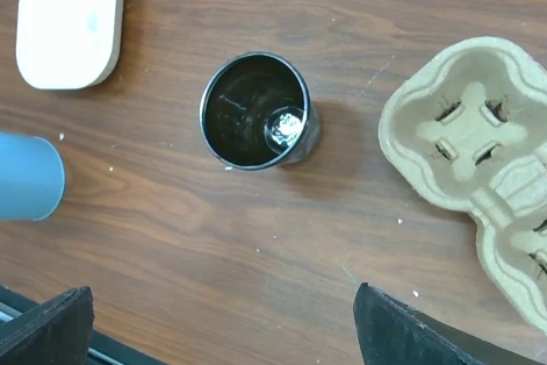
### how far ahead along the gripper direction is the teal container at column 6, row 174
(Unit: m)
0.29 m

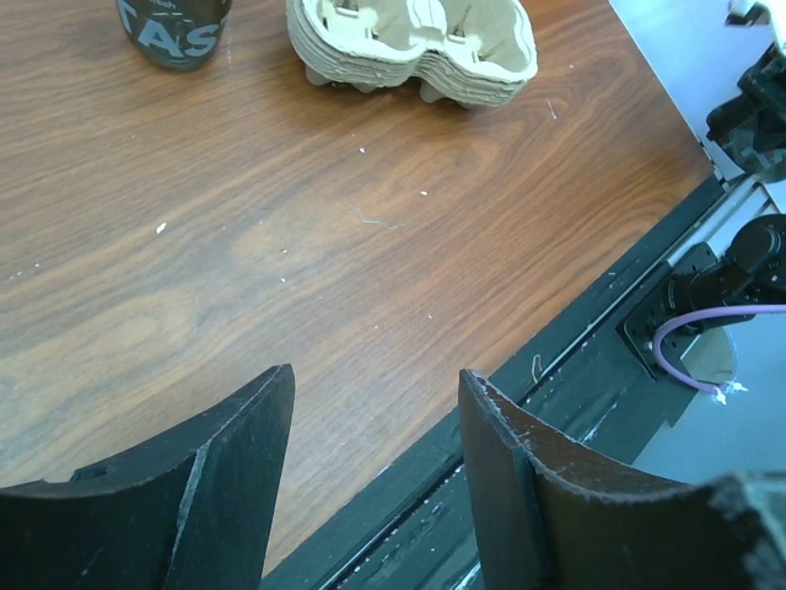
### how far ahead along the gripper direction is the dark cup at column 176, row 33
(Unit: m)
0.26 m

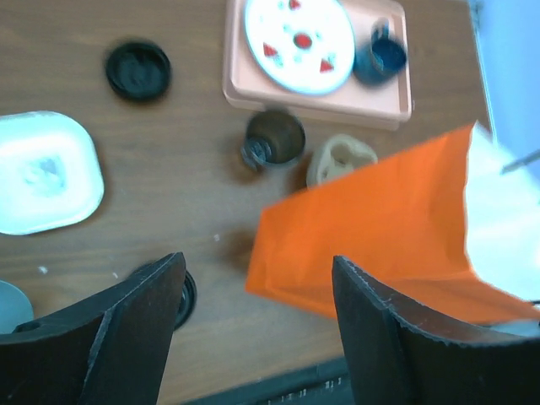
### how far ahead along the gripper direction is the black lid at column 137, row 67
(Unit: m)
0.39 m

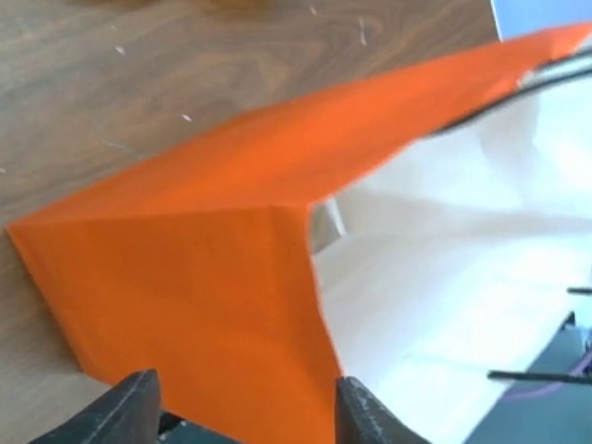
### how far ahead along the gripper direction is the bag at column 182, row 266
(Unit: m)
0.09 m

